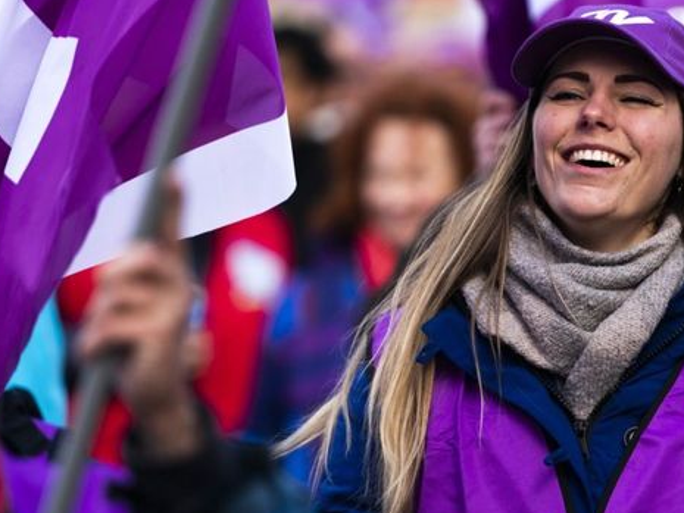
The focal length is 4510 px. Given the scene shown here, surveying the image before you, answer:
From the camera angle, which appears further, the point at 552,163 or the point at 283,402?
the point at 283,402

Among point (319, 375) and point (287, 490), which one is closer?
point (287, 490)

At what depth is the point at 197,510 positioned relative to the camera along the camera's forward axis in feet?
17.3

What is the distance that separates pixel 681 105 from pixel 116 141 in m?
1.04

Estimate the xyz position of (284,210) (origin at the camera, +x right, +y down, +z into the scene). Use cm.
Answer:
(-22, -17, 1724)

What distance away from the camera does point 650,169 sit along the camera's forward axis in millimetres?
7941

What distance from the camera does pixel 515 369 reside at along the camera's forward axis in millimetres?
7588

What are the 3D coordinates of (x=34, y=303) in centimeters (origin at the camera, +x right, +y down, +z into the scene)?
(-52, 8, 767)

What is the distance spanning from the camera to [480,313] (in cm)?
771

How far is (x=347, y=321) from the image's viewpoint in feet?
46.2

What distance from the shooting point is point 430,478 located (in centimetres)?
744

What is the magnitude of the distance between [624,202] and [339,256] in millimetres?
7494

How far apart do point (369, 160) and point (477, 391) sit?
8.06 meters

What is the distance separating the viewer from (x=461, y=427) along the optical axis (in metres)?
7.49

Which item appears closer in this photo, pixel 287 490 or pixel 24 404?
pixel 287 490

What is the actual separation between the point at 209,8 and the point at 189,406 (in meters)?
0.48

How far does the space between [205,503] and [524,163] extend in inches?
119

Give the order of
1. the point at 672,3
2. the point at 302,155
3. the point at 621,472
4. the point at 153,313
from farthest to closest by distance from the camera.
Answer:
the point at 302,155, the point at 672,3, the point at 621,472, the point at 153,313

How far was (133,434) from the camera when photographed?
17.7 ft

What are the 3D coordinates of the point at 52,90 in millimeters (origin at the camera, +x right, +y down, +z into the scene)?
(-510, -292, 7937)

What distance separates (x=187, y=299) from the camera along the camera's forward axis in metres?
5.32

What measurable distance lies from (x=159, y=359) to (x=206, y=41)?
38 centimetres

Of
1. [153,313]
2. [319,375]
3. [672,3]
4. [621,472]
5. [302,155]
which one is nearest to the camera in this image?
[153,313]
